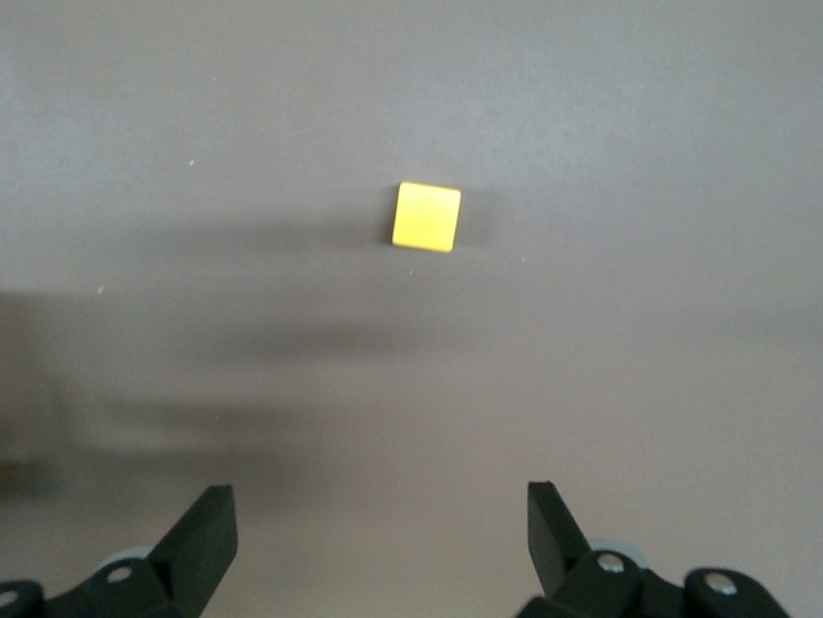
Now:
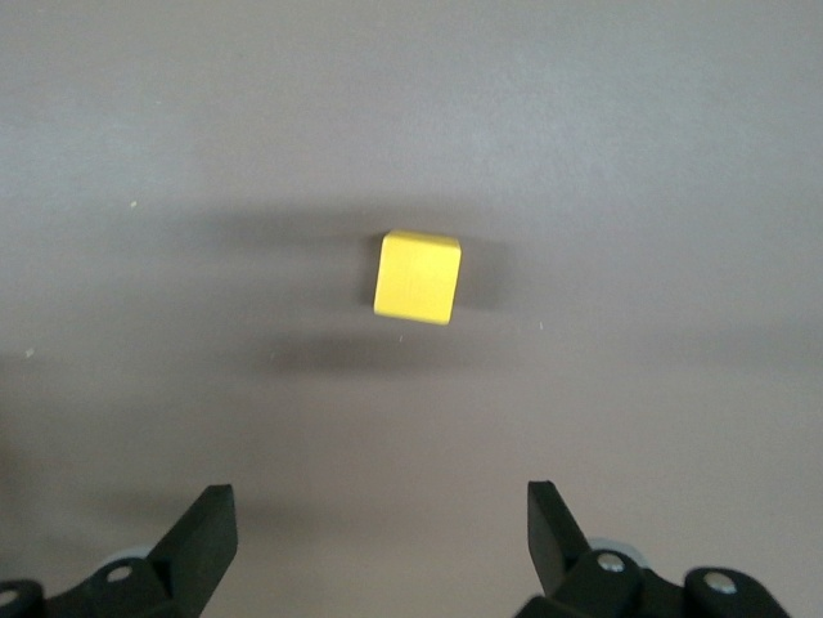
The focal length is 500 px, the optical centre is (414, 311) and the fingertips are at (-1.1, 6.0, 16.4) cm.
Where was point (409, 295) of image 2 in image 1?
[420, 230]
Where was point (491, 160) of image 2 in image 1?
[483, 125]
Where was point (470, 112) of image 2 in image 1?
[465, 87]
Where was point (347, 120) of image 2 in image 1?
[367, 93]
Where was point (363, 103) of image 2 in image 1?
[380, 80]
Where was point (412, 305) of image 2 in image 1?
[422, 238]
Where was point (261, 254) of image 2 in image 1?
[296, 202]
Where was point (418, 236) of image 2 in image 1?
[426, 184]
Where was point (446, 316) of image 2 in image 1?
[450, 244]
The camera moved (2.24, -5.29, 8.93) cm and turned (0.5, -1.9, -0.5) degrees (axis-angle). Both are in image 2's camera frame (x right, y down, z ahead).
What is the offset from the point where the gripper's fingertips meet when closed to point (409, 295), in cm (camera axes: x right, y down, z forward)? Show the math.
In image 1: (420, 230)
Lens distortion: small
With the camera's turn undone = (420, 230) rotated by (-0.5, 1.9, 0.5) degrees = (437, 235)
Parallax in y = 235 − 295 = -60 px
Pixels from centre = 235 − 311 = -76 px
Depth = (focal length × move down − pixels from centre × move ahead) ÷ parallax = (500 × (-5.29) − (-76) × 8.93) ÷ (-60) = (-2645 − (-678.68)) ÷ (-60) = -1966.32 ÷ (-60) = 32.8 cm
Right of the camera = (x − centre x) × depth ÷ focal length = (409 − 414) × 32.8 ÷ 500 = -0.3 cm
Down from the camera = (y − centre y) × depth ÷ focal length = (295 − 311) × 32.8 ÷ 500 = -1.0 cm
Offset = (right, down, depth) − fingertips = (-0.3, -1.0, 32.8) − (-1.1, 6.0, 16.4) = (0.8, -7.0, 16.4) cm
Would closing now pinch that exact spot? no
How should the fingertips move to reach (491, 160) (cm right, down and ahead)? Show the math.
In image 1: (483, 125)
Lens distortion: small
With the camera's turn undone = (483, 125) rotated by (-0.5, 1.9, 0.5) degrees = (501, 130)
Parallax in y = 130 − 160 = -30 px
Pixels from centre = 130 − 311 = -181 px
Depth = (focal length × move down − pixels from centre × move ahead) ÷ parallax = (500 × (-5.29) − (-181) × 8.93) ÷ (-30) = (-2645 − (-1616.33)) ÷ (-30) = -1028.67 ÷ (-30) = 34.3 cm
Right of the camera = (x − centre x) × depth ÷ focal length = (491 − 414) × 34.3 ÷ 500 = 5.3 cm
Down from the camera = (y − centre y) × depth ÷ focal length = (160 − 311) × 34.3 ÷ 500 = -10.4 cm
Offset = (right, down, depth) − fingertips = (5.3, -10.4, 34.3) − (-1.1, 6.0, 16.4) = (6.4, -16.4, 17.9) cm
Would closing now pinch that exact spot? no
